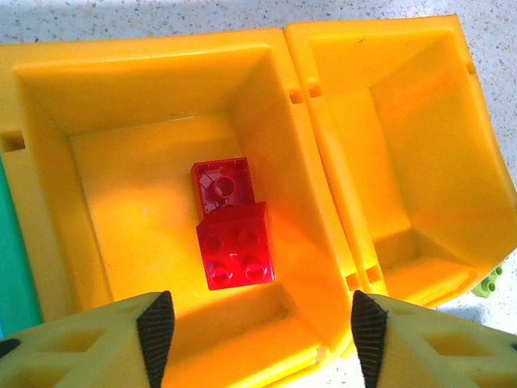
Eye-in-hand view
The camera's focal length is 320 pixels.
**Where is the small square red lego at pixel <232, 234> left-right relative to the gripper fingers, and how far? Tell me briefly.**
It's 15 mm left.

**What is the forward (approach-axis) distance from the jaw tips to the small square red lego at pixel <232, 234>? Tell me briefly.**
Still 55 mm.

